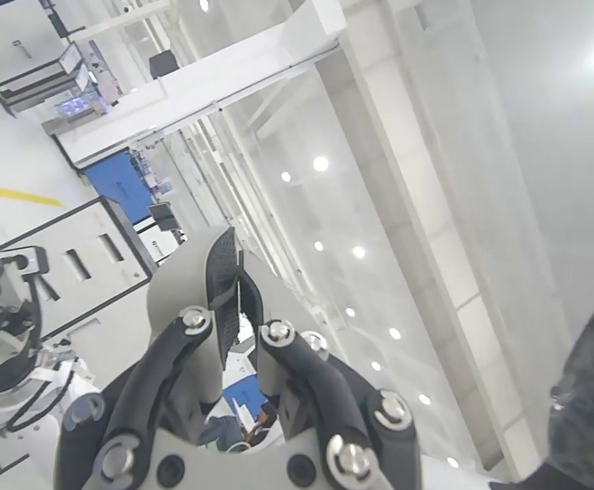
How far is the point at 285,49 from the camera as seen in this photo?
3.588 metres

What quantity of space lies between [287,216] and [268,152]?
111.2 cm

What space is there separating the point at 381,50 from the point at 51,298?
3.324 meters

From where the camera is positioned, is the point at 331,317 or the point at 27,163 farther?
the point at 331,317

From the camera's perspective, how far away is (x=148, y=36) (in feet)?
14.676

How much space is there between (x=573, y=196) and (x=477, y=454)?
139.75 inches

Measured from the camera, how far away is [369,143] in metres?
3.643

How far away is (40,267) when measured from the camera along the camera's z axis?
0.318 meters

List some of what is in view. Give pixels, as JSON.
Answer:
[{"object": "zip tie", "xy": [229, 300]}]

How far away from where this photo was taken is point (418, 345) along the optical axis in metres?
4.519

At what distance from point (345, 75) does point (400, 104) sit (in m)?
0.766

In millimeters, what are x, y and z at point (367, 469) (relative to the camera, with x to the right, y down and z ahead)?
(13, 44, 63)

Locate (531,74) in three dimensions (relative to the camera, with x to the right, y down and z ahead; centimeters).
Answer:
(150.7, -112.3, 235.4)

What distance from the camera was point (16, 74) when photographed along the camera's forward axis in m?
2.499

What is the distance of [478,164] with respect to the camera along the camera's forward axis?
2975mm

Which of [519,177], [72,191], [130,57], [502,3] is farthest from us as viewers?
[130,57]

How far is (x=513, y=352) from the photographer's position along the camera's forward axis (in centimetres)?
356.7

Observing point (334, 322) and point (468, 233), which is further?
point (334, 322)
